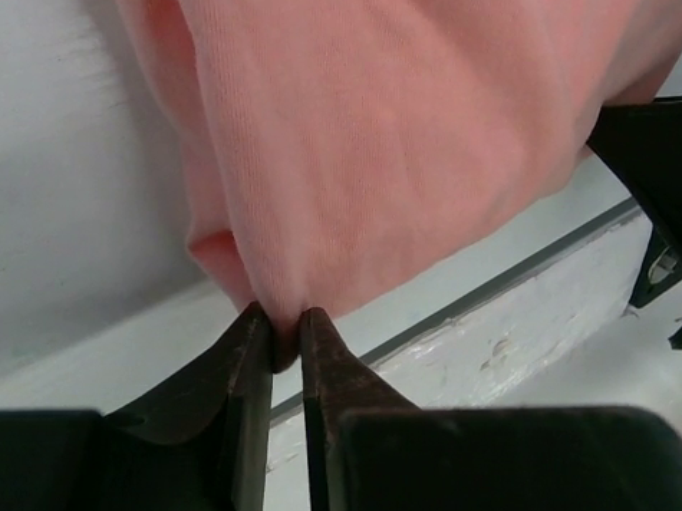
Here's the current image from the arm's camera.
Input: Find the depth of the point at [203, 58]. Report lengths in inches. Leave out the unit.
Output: 4.4
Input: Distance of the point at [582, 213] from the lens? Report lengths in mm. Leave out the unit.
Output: 271
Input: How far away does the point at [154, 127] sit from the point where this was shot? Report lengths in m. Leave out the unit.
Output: 0.129
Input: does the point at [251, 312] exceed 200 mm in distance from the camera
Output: nope
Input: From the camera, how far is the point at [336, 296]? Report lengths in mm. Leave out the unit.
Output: 159
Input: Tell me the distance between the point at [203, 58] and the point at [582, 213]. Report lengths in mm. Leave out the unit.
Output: 214
